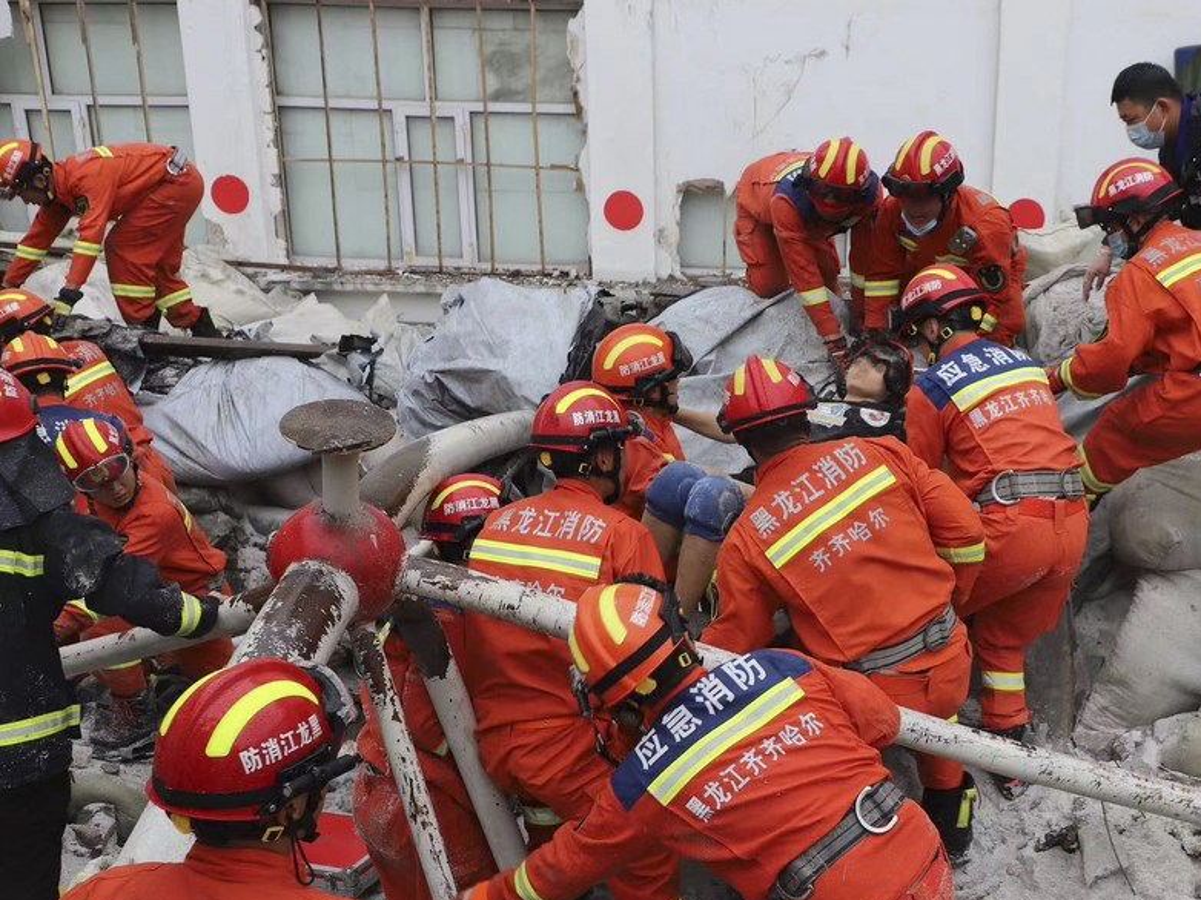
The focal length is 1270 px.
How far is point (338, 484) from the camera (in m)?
2.66
